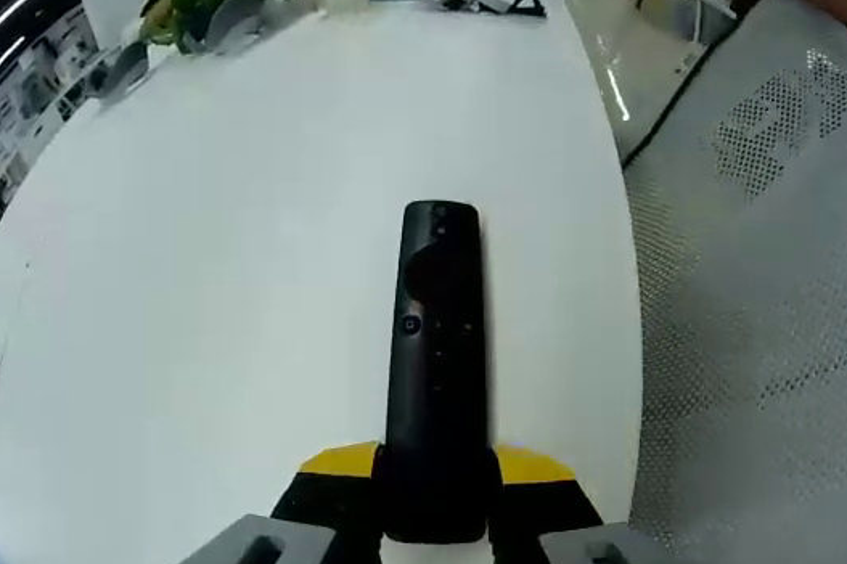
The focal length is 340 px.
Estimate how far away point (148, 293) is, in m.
0.15
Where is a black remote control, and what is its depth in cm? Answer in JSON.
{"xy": [437, 458], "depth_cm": 10.1}
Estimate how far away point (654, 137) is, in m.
0.20
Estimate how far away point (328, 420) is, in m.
0.13
